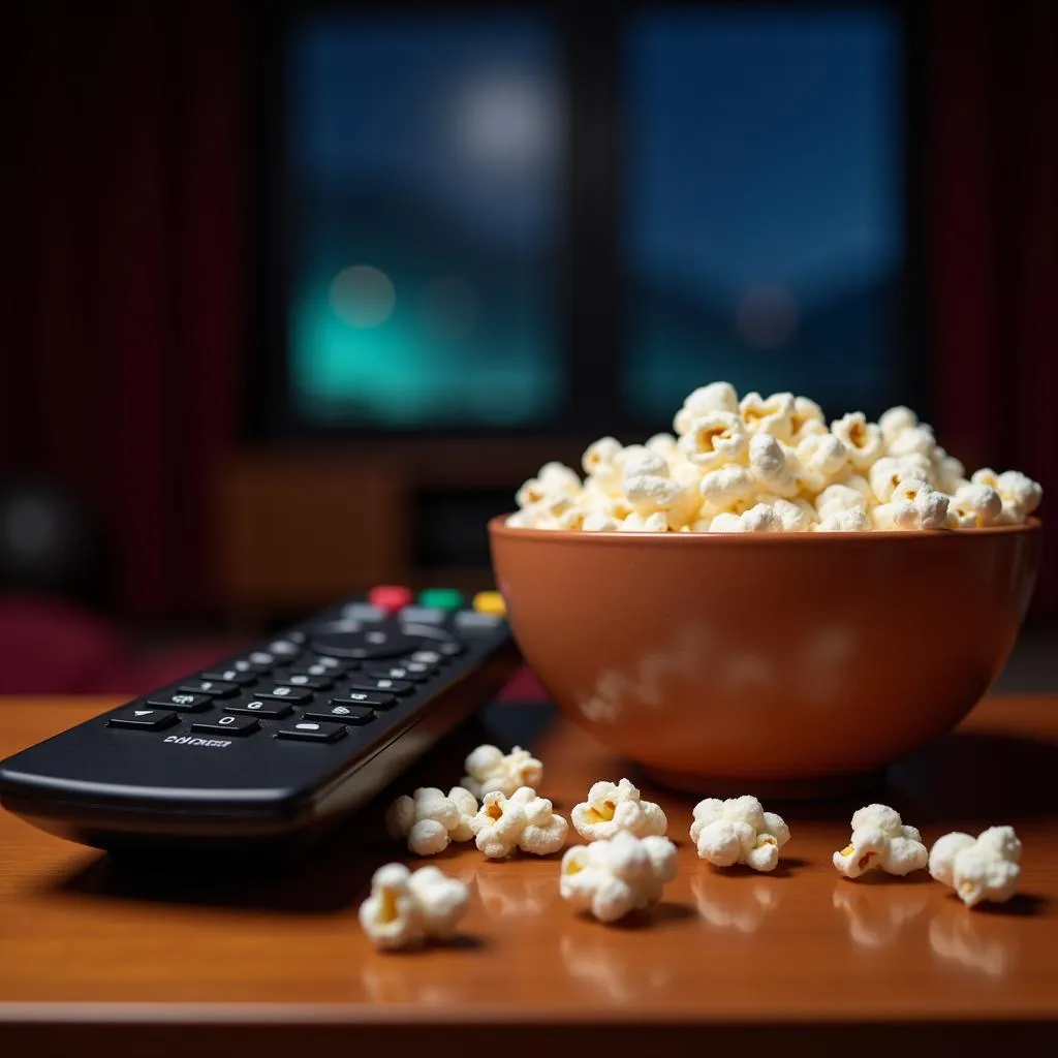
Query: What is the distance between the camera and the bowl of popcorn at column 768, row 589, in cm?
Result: approx. 52.4 cm
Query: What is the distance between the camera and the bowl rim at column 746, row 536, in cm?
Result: approx. 52.1 cm
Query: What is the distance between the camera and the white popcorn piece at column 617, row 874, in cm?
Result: approx. 46.3 cm
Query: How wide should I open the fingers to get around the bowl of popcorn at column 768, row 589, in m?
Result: approx. 0.150 m
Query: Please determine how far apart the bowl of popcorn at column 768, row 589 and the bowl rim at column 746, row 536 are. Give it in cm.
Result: approx. 1.6 cm
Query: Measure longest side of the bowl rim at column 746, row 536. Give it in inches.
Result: approx. 5.9 in
